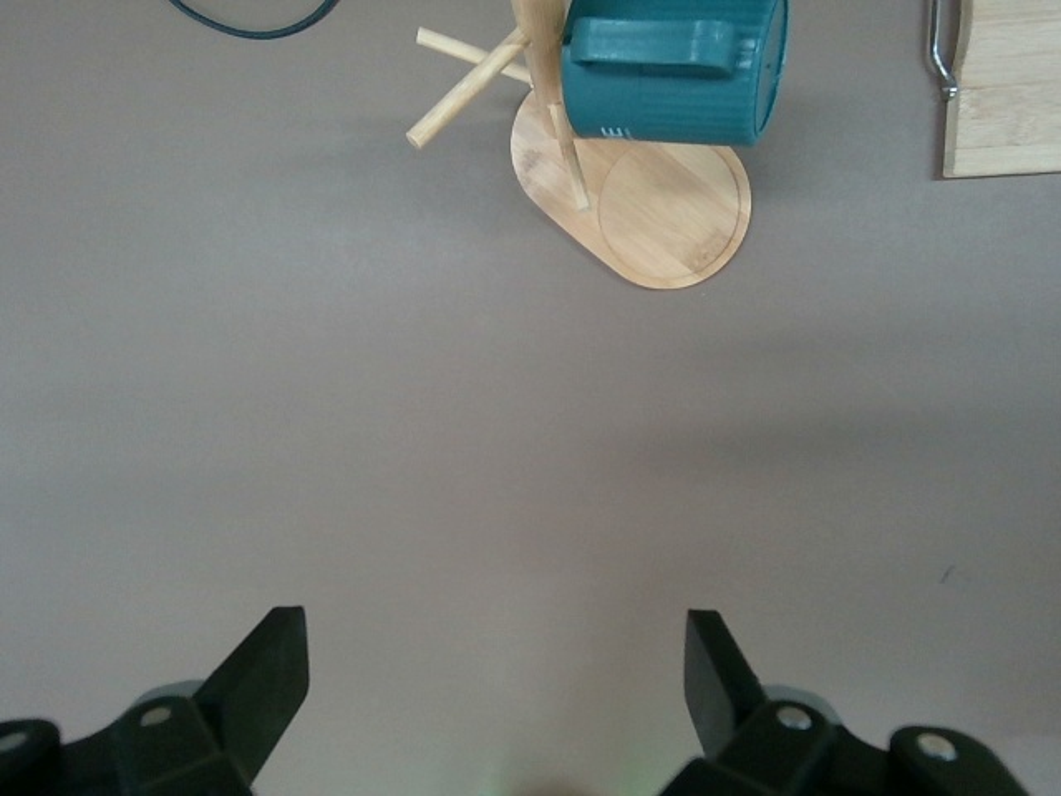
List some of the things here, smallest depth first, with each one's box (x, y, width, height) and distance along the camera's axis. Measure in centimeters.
teal mug: [562, 0, 227, 146]; 28.4 cm
wooden board: [943, 0, 118, 177]; 51.0 cm
wooden board: [511, 93, 240, 196]; 54.6 cm

